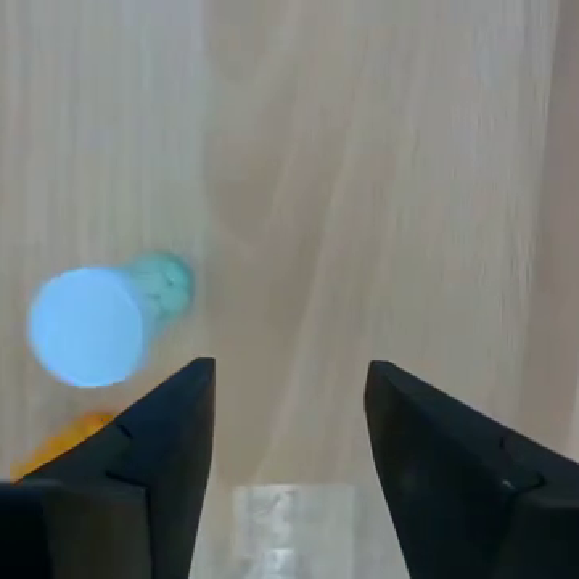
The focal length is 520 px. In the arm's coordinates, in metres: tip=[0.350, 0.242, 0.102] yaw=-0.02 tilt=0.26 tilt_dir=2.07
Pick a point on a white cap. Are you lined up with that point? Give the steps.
White cap: at (89, 327)
Going straight down, the gripper lands at: (302, 328)
Offset right in the image ≈ -0.046 m
Offset up in the image ≈ 0.011 m
Image right, in the arm's axes = (cos(yaw), sin(yaw)) = (cos(-0.02), sin(-0.02)) = (1.000, -0.020)
Image up, in the arm's axes = (-sin(yaw), cos(yaw)) = (0.020, 1.000)
Move = offset right · image right + offset up · image up = -0.046 · (1.000, -0.020) + 0.011 · (0.020, 1.000) = (-0.046, 0.012) m
Goal = tip + move = (0.350, 0.242) + (-0.046, 0.012) = (0.304, 0.254) m
Length of the move = √((-0.046)² + 0.012²) = 0.048 m
Lined up (within 0.02 m)? 0.048 ≥ 0.02, so no
